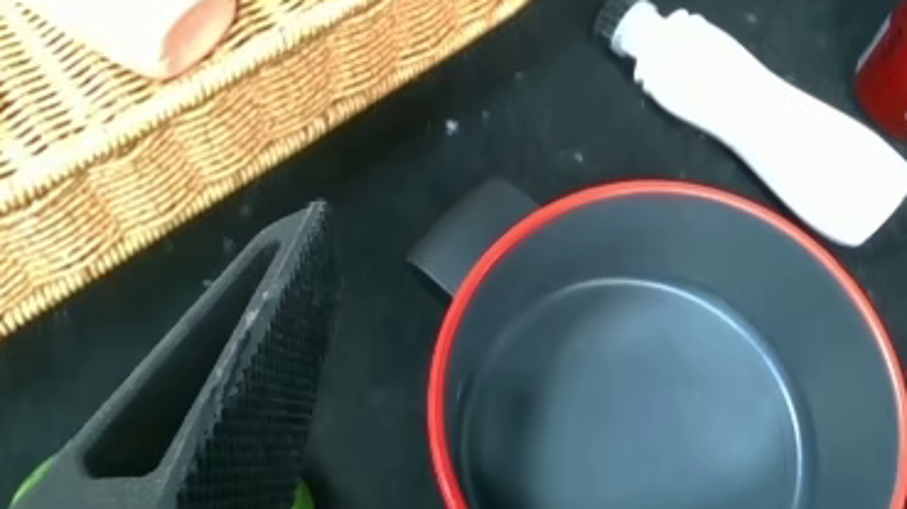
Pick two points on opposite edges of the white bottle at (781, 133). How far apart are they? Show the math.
True size ≈ 15.1 cm
Endpoints: (607, 3), (891, 215)
Size in pixels = √((891 - 607)² + (215 - 3)²) = 354 px
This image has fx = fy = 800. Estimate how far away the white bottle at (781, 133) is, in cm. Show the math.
Depth = focal length · true size / size in pixels = 800 · 15.1 / 354 = 34.1 cm
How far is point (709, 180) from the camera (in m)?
0.349
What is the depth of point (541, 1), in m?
0.380
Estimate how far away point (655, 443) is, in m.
0.298
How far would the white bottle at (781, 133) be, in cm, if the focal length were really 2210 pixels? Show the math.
Depth = focal length · true size / size in pixels = 2210 · 15.1 / 354 = 94.3 cm
